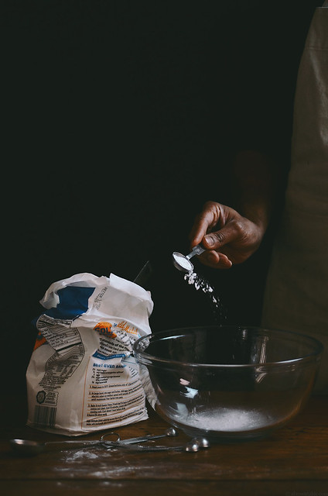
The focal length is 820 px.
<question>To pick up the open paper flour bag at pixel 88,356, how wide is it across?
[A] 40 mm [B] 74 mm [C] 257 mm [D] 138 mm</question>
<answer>D</answer>
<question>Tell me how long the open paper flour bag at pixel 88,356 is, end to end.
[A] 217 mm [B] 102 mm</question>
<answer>A</answer>
